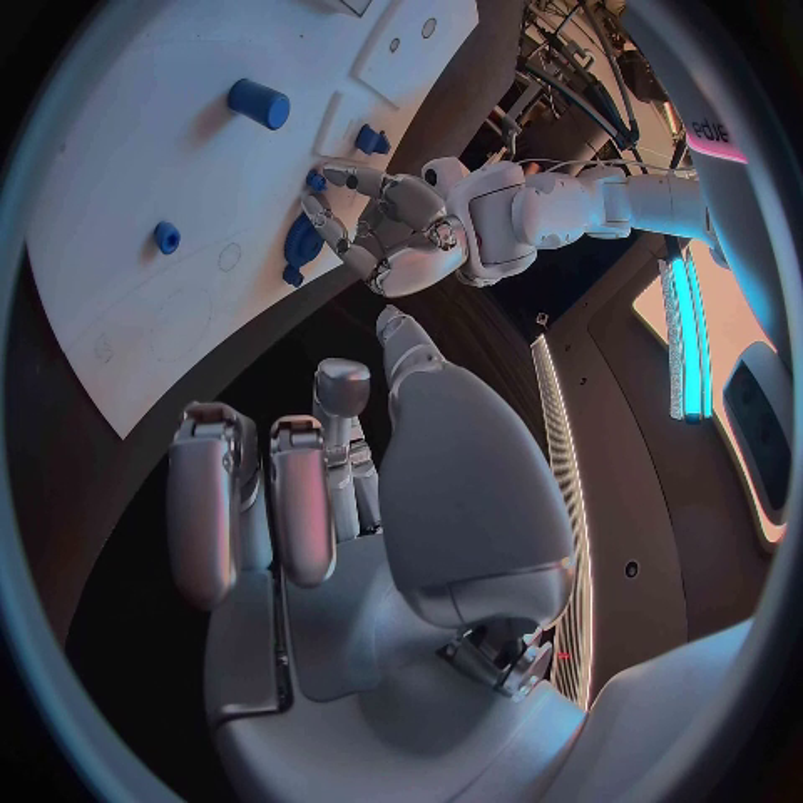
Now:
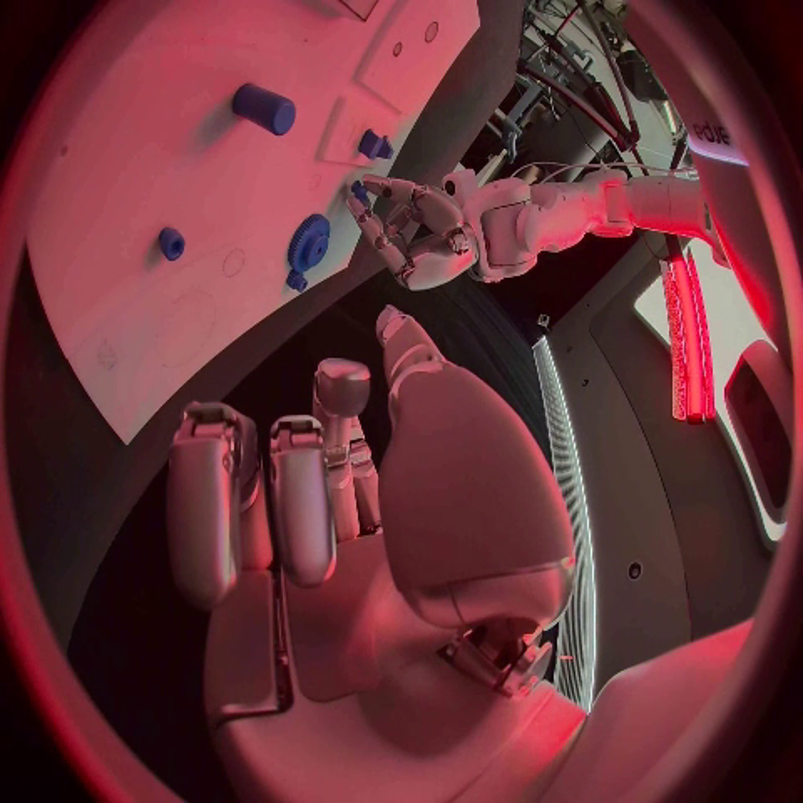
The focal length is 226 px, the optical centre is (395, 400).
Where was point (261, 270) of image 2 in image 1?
[257, 264]
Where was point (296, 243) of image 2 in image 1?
[293, 238]
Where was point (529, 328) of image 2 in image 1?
[528, 327]
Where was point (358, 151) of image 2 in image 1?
[355, 146]
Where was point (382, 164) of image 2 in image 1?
[379, 160]
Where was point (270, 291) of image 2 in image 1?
[266, 287]
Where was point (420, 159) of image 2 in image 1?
[418, 156]
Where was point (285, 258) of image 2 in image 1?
[281, 253]
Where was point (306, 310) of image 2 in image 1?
[303, 306]
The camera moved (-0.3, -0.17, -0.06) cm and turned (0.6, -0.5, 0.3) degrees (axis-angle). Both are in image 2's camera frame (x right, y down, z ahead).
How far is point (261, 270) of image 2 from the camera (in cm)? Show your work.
Same point in image 1: (257, 264)
Lens distortion: too large to triangulate
Depth: about 19.3 cm
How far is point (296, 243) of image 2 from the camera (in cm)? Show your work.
Same point in image 1: (293, 238)
Lens distortion: too large to triangulate
Depth: about 20.7 cm
